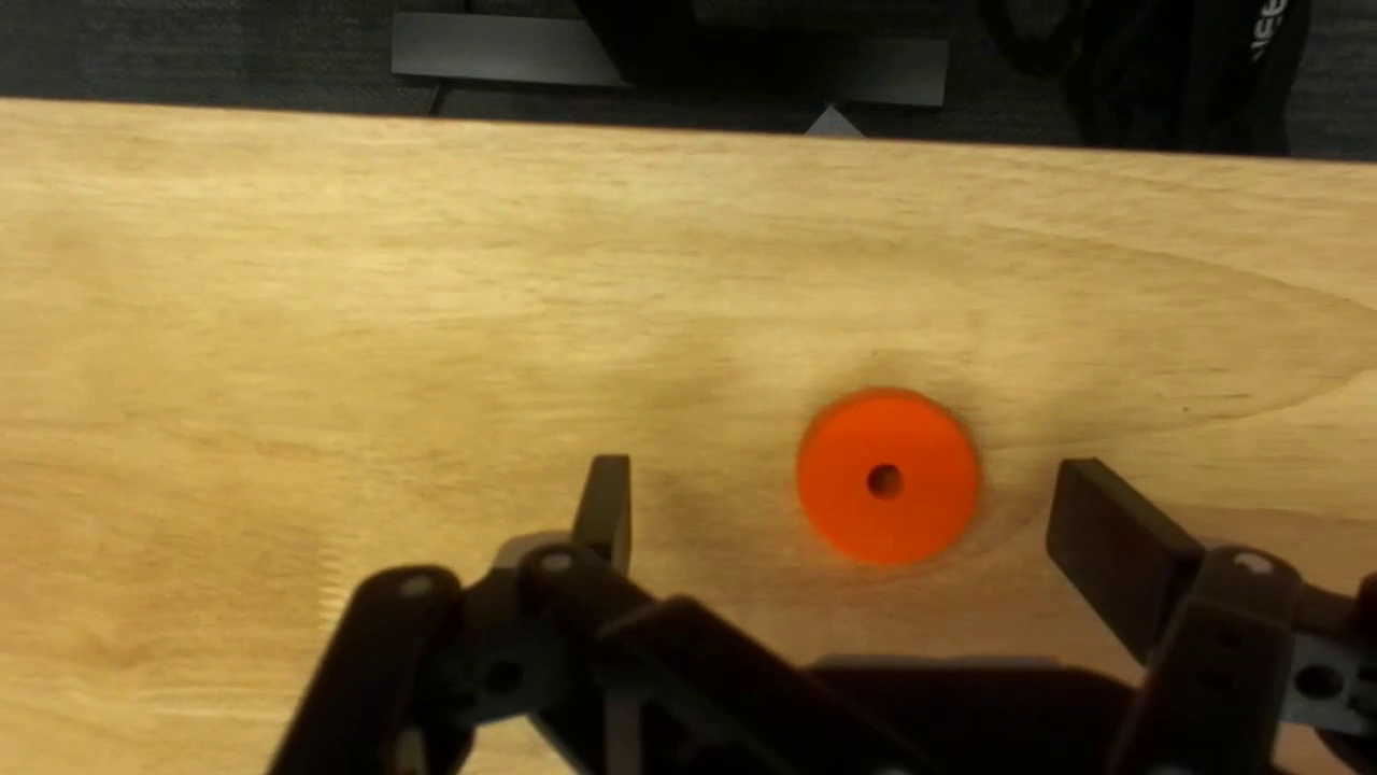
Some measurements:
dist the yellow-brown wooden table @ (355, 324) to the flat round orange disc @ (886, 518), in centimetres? Just about 12.5 centimetres.
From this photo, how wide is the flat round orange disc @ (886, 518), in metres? Best guess: 0.038 metres.
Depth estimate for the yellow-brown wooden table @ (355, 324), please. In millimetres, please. I'd say 180 millimetres.
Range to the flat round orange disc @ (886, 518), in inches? Close to 6.5 inches.
